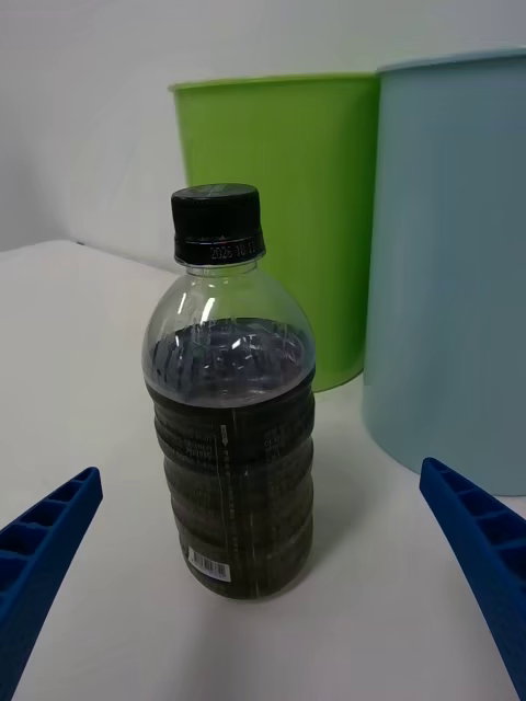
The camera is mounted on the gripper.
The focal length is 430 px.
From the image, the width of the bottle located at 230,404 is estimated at 62 mm.
